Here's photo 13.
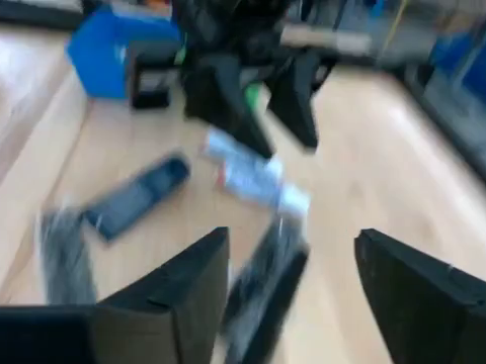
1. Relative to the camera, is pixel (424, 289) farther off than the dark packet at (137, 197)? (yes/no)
No
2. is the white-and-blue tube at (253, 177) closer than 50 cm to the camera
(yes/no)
Yes
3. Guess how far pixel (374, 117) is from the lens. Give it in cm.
49.9 cm
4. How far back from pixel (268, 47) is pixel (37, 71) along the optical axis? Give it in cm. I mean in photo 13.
19.2 cm
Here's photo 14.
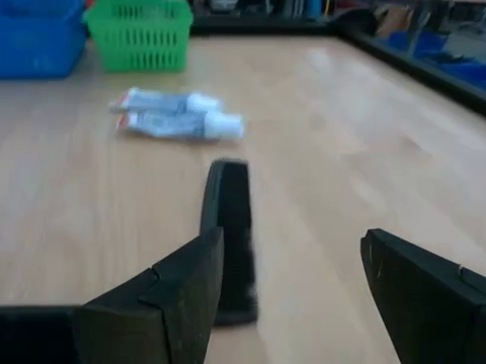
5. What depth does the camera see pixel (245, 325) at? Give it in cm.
14.5 cm
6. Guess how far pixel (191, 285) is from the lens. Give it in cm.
7.3 cm
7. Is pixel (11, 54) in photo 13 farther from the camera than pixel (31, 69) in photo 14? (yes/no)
Yes
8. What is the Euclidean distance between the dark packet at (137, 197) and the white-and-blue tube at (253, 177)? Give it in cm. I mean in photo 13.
11.4 cm
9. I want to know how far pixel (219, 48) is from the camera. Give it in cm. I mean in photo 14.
49.0 cm
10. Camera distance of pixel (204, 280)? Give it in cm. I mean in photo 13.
7.5 cm
